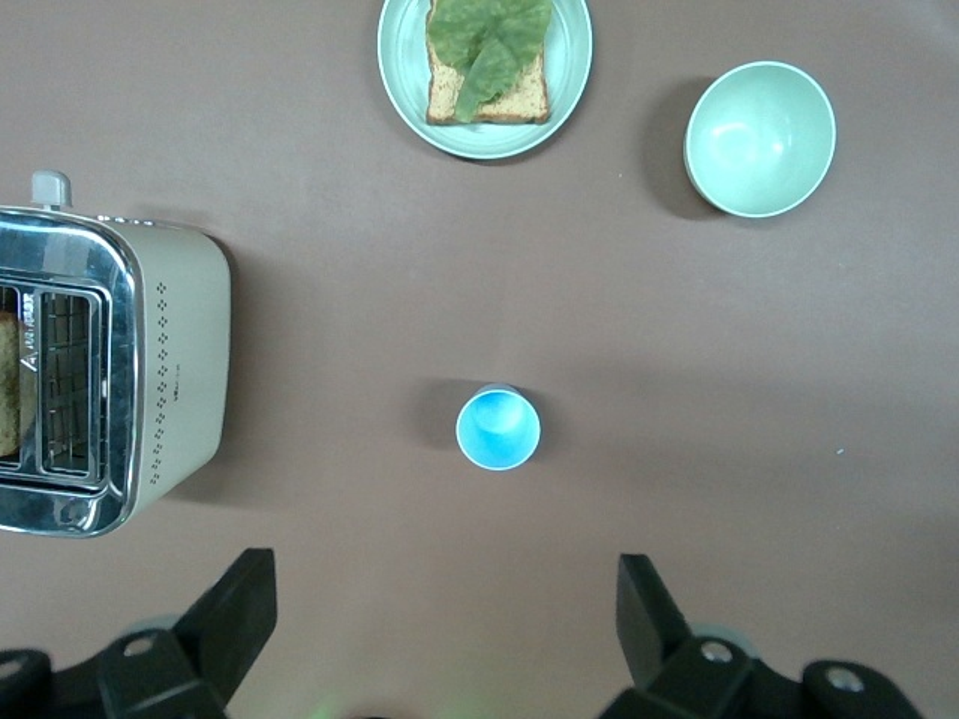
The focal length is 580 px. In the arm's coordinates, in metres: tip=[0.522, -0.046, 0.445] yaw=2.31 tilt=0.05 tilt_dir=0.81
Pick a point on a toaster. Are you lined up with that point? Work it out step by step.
Toaster: pixel (114, 303)
Going straight down, the gripper lands at: (473, 367)
Offset right in the picture ≈ -0.259 m
Offset up in the picture ≈ 0.077 m
Picture right, in the arm's axes = (cos(yaw), sin(yaw)) = (cos(2.31), sin(2.31)) = (-0.674, 0.739)
Picture up, in the arm's axes = (-sin(yaw), cos(yaw)) = (-0.739, -0.674)
Move = offset right * picture right + offset up * picture up = -0.259 * (-0.674, 0.739) + 0.077 * (-0.739, -0.674) = (0.118, -0.243) m
Target = tip + move = (0.522, -0.046) + (0.118, -0.243) = (0.640, -0.289) m
Distance to move = sqrt(0.118^2 + (-0.243)^2) = 0.270 m
Lined up (within 0.02 m)? 0.270 >= 0.02, so no
